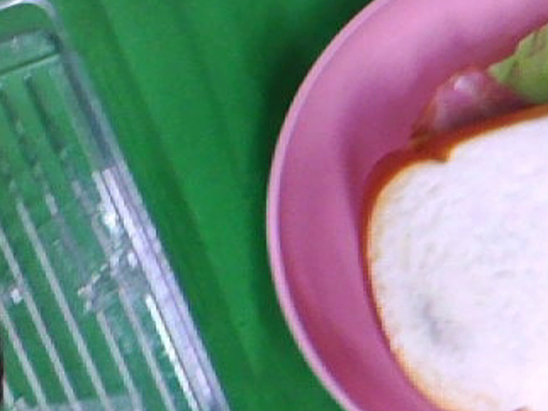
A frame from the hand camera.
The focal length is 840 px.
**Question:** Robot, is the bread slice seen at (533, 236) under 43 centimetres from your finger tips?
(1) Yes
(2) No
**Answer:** (1) Yes

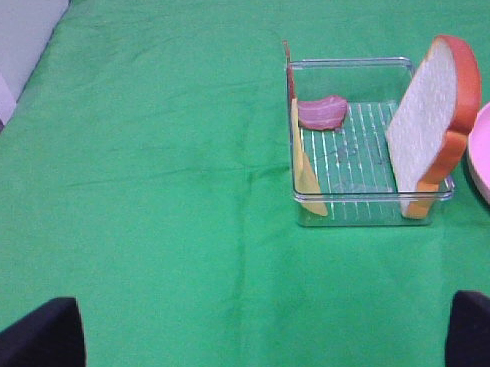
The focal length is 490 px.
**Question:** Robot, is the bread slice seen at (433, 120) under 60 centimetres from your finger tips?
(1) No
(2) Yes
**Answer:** (2) Yes

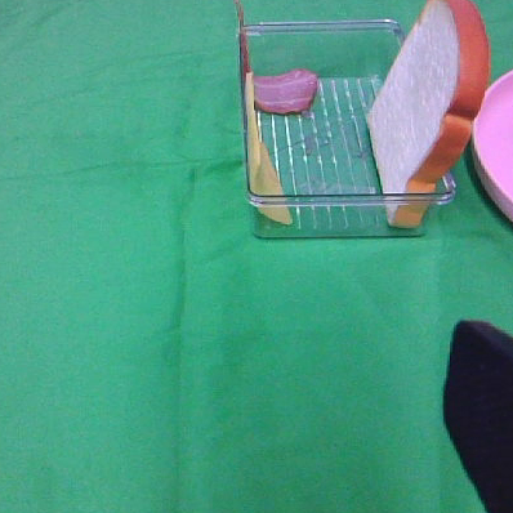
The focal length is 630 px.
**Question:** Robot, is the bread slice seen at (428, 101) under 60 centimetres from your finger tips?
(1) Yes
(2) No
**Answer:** (1) Yes

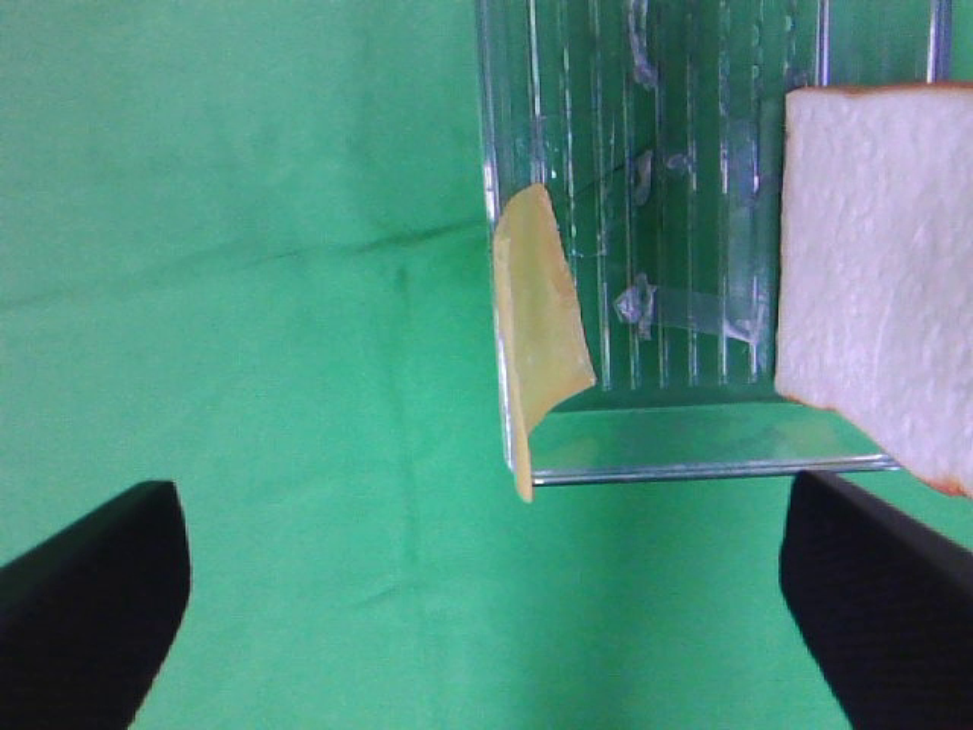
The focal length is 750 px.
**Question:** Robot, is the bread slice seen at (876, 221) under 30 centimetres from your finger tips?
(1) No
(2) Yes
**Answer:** (2) Yes

